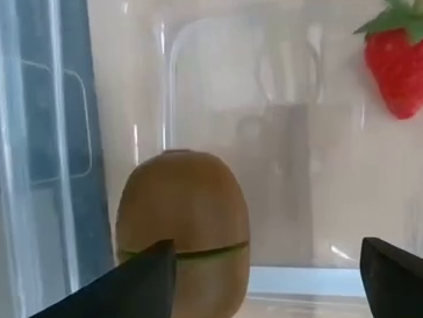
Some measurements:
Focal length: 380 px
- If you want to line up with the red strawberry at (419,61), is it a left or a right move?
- I'm going with right.
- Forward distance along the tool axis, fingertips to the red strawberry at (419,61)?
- About 1.0 inches.
